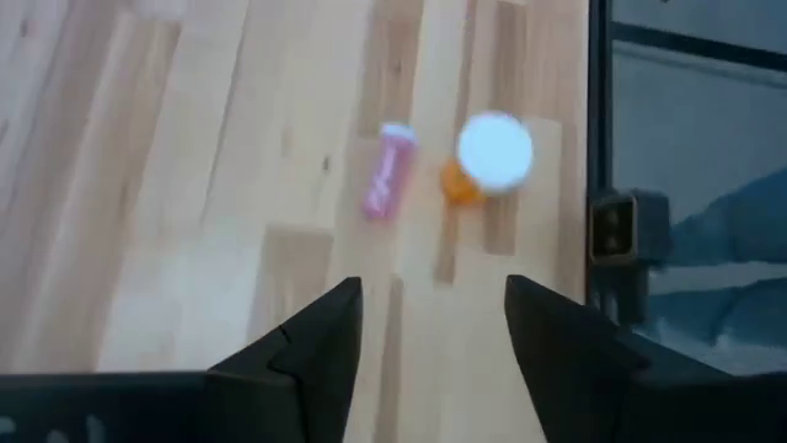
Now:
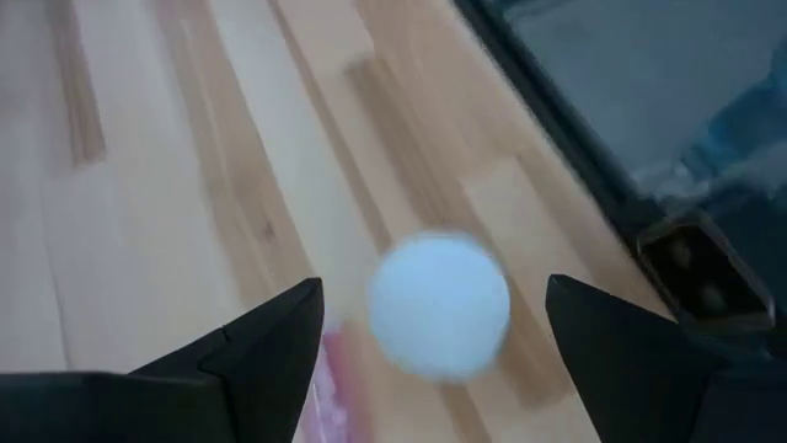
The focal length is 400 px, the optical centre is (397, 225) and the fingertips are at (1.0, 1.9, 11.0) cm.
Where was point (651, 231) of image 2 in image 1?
[604, 200]
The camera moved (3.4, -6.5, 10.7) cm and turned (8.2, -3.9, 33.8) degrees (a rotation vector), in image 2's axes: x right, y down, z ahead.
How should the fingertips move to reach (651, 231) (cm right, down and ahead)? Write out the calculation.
Match in image 1: (604, 200)
Lens distortion: small
Without the rotation = (604, 200) rotated by (-8.2, 3.9, -33.8) degrees = (600, 133)
Parallax in y = 133 − 231 = -98 px
Pixels from centre = 133 − 225 = -92 px
Depth = (focal length × move down − pixels from centre × move ahead) / parallax = (400 × (-6.5) − (-92) × 10.7) / (-98) = (-2600 − (-984.4)) / (-98) = -1615.6 / (-98) = 16.5 cm
Right of the camera = (x − centre x) × depth / focal length = (651 − 397) × 16.5 / 400 = 10.5 cm
Down from the camera = (y − centre y) × depth / focal length = (231 − 225) × 16.5 / 400 = 0.2 cm
Offset = (right, down, depth) − fingertips = (10.5, 0.2, 16.5) − (1.0, 1.9, 11.0) = (9.5, -1.7, 5.5) cm
Between the fingers? no
